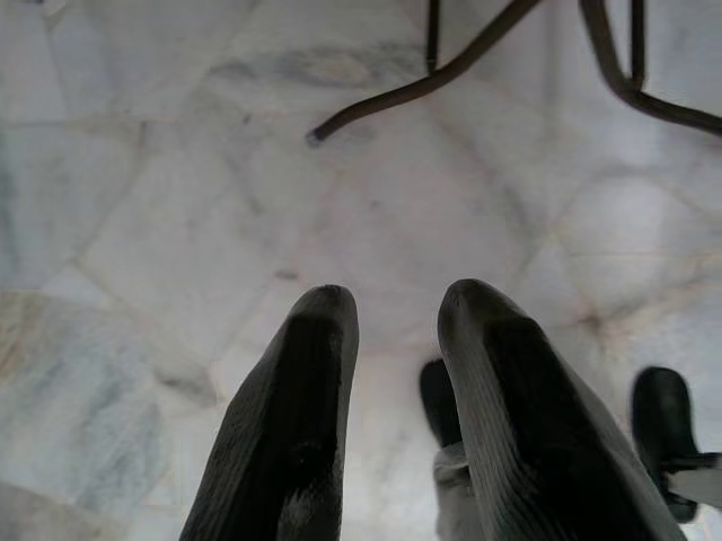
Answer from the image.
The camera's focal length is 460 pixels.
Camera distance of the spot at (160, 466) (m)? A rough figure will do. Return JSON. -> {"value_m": 0.74}
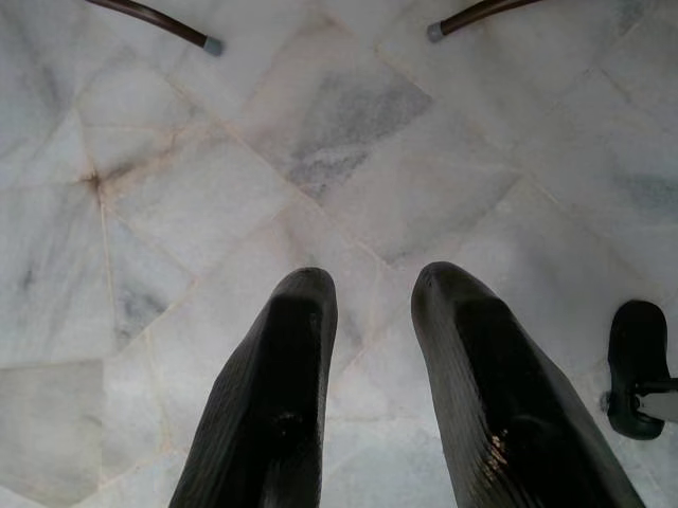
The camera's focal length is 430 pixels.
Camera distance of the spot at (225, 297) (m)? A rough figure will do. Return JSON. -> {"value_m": 0.72}
